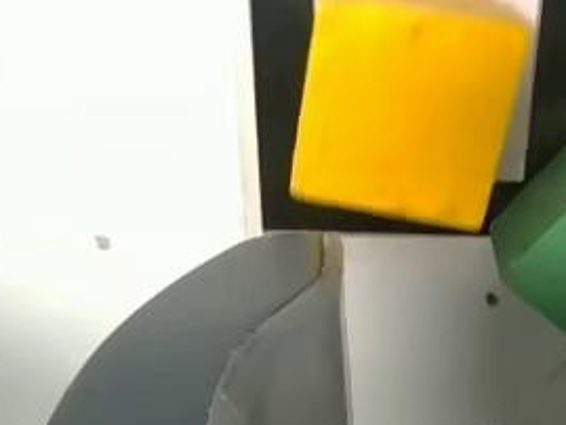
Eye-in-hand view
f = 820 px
Please tell me the depth of the yellow cube near (409, 99) as seen from the camera. Measure in m.
=> approx. 0.158 metres
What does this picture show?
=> A close-up view of a yellow block over a black and white surface, with part of a green object at the right edge and a grey gripper-like shape at the bottom.
Figure out whether the spot at (11, 49) or the spot at (339, 158) is nearer the camera.
=> the spot at (339, 158)
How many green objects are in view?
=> One
